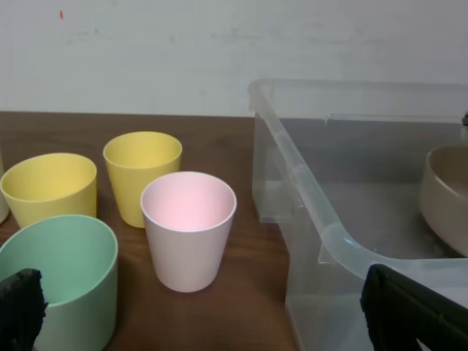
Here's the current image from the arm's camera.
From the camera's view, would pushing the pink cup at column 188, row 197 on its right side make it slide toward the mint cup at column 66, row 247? Yes.
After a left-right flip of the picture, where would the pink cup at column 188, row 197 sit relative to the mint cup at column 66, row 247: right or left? Left.
